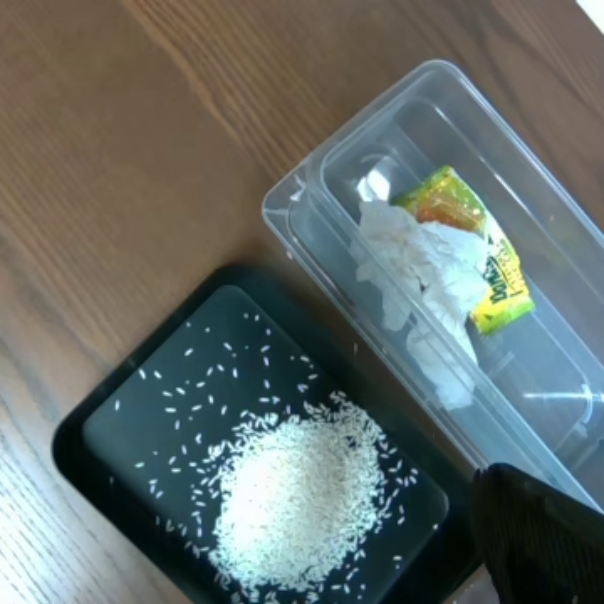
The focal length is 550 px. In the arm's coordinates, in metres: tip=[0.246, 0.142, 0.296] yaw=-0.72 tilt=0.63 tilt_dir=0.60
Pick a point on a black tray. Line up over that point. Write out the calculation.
Black tray: pixel (240, 311)
Where the gripper would land: (148, 411)
Gap right in the picture ≈ 0.067 m
Gap up in the picture ≈ 0.074 m
Picture right, in the arm's axes = (cos(yaw), sin(yaw)) = (cos(-0.72), sin(-0.72)) = (0.752, -0.659)
Picture up, in the arm's axes = (-sin(yaw), cos(yaw)) = (0.659, 0.752)
Move = gap right × picture right + gap up × picture up = 0.067 × (0.752, -0.659) + 0.074 × (0.659, 0.752) = (0.099, 0.011) m
New position = tip + move = (0.246, 0.142) + (0.099, 0.011) = (0.345, 0.153) m
Length of the move = √(0.099² + 0.011²) = 0.100 m
Already lined up (within 0.02 m)? 0.100 ≥ 0.02, so no
